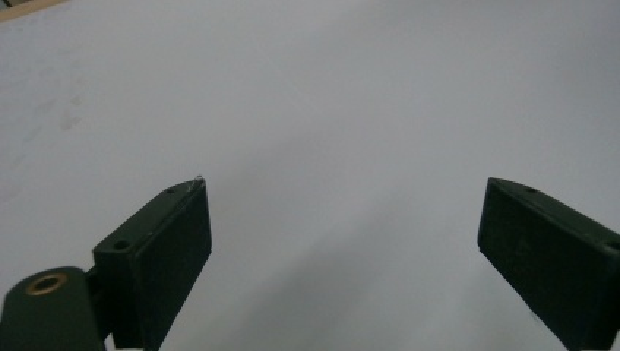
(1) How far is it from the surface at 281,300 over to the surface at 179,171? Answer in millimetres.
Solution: 94
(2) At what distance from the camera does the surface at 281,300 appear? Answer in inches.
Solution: 5
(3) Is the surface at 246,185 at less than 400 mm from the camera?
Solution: Yes
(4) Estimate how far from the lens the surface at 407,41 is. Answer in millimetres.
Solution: 238
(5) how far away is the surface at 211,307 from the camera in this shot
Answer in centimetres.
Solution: 13
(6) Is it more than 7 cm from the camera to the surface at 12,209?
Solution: Yes
